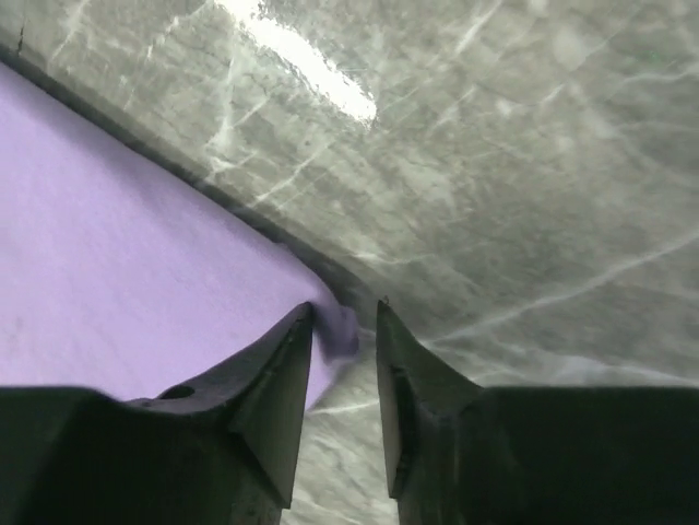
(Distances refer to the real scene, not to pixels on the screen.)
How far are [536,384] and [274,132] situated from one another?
0.123m

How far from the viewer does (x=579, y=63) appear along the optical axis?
0.099 metres

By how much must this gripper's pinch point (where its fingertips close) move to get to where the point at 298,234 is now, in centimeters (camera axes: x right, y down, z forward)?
(-1.6, -2.8, 0.8)

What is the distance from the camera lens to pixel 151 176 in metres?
0.160

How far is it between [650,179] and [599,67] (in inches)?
1.20

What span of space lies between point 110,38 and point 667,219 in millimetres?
181

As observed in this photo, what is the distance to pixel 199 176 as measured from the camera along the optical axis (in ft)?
0.531

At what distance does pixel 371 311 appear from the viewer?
161mm

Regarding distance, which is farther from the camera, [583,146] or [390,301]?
[390,301]

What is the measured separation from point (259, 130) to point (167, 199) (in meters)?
0.047

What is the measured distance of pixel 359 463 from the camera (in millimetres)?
214

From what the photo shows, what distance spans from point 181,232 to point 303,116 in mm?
68

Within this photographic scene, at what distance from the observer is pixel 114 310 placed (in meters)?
0.202

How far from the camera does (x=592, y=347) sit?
0.437 feet

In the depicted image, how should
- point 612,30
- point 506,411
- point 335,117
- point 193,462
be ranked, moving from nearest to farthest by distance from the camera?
point 506,411, point 193,462, point 612,30, point 335,117

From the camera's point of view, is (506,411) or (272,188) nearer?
(506,411)

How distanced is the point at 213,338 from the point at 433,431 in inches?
6.24

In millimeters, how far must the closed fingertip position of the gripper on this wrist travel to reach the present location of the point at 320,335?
21

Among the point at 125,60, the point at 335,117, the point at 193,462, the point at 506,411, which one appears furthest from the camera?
the point at 125,60

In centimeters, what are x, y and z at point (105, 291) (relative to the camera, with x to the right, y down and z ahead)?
(-11.7, 1.4, 19.7)

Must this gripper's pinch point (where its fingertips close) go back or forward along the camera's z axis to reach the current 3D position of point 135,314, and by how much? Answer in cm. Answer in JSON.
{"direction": "forward", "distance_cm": 4.8}

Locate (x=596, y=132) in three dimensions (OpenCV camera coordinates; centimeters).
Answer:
(5.8, -3.1, 10.4)

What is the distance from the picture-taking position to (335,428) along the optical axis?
0.679 feet

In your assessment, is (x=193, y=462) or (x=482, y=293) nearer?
(x=193, y=462)

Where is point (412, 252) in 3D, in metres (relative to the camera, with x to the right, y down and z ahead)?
(0.018, -0.003, 0.142)

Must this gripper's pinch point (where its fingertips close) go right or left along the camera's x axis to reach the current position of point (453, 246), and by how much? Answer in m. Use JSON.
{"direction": "right", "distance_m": 0.035}

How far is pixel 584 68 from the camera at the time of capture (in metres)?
0.099
